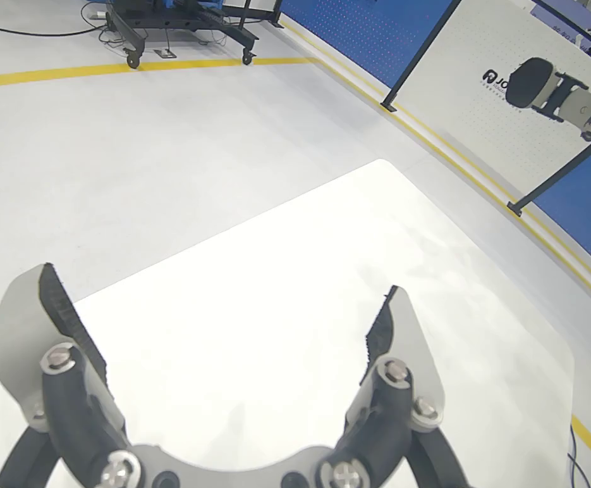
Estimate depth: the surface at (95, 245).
0.93 m.

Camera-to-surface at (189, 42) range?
2.25 m.

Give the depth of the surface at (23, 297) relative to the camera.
0.07 m.

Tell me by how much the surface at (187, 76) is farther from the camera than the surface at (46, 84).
0.61 m.

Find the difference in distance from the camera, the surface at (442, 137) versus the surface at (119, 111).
1.62 m.

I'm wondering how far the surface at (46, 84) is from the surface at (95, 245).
1.03 m.

